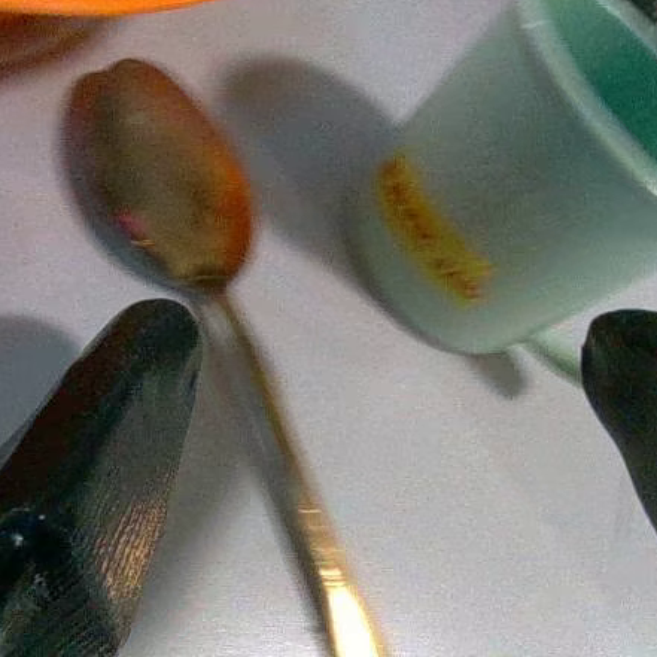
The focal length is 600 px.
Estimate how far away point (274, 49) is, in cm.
18.7
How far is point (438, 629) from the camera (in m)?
0.12
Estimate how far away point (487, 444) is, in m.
0.15
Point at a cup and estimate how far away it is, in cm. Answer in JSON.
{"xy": [541, 179], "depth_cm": 12.1}
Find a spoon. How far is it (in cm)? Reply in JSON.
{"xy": [189, 262], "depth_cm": 12.8}
